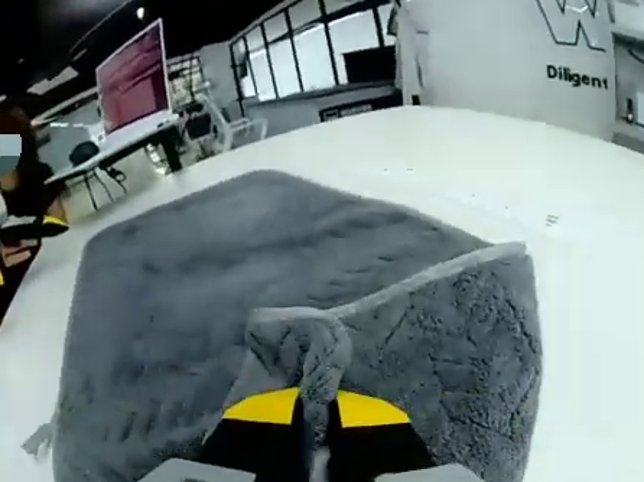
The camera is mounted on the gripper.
Looking at this photo, is pixel (286,209) or pixel (119,347) farther from where the picture was taken?
Answer:
Pixel (286,209).
Would pixel (530,348) be more than 46 mm from the camera in this shot? (yes/no)
Answer:
Yes.
Where along the depth axis is pixel (253,134), counting from the camera? (Unit: millimetres)
Answer:
2402 mm.
What is the distance between the camera and pixel (446,41)? (Unit: millimetres)
Answer:
1974 mm.
Next, the distance between pixel (508,166) and pixel (530,348). (Unit: millimetres)
Answer:
349 mm.
So how far away from us is pixel (111,310) in this picture? (Unit: millimetres)
Answer:
222 mm.
Guess how far pixel (508,166) is from the lens. (Unit: millimetres)
Answer:
375 mm.
So how far is pixel (286,209) from pixel (119,347)? (Unit: millimetres)
Answer:
224 mm.
